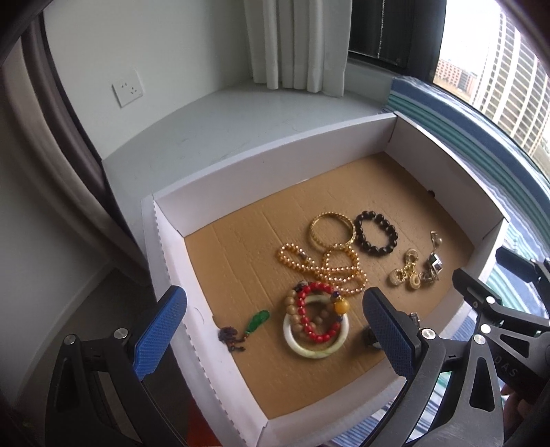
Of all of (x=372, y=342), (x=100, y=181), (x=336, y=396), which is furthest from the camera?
(x=100, y=181)

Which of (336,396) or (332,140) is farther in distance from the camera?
(332,140)

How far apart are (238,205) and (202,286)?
0.445 feet

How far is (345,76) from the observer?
1.847ft

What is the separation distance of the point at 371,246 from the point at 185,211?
10.77 inches

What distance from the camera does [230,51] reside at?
55.7cm

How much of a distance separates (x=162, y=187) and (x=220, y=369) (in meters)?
0.363

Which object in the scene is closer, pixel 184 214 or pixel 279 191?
pixel 184 214

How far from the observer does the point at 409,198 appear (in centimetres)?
33.4

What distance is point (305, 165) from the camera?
1.075 feet

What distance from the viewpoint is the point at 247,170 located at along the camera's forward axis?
0.949ft

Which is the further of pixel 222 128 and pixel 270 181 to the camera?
pixel 222 128

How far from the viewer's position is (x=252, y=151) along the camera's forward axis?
0.276 metres

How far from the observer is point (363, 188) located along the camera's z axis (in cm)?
35.0

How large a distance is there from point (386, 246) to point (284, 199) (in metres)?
0.179

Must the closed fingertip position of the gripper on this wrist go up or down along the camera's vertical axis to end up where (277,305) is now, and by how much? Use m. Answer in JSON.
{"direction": "down", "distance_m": 0.062}

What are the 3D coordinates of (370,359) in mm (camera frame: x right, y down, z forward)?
(121, 163, 206)

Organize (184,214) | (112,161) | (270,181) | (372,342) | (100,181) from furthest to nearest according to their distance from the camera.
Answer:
1. (112,161)
2. (100,181)
3. (270,181)
4. (184,214)
5. (372,342)

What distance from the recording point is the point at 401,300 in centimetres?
24.2

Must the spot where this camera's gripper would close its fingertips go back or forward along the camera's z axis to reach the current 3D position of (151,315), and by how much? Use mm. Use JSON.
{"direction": "back", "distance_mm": 53}

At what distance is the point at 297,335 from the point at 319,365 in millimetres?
48

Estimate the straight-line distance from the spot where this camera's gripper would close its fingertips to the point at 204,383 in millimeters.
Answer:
112

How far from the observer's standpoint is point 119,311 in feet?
3.026

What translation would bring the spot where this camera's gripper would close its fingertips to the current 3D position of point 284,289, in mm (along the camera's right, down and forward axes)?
(15, 45, 135)

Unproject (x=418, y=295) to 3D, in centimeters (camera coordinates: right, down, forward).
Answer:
(20.9, 9.8, 24.2)

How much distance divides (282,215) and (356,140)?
0.622ft

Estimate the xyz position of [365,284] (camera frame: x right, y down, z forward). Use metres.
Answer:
(0.125, 0.076, 0.260)
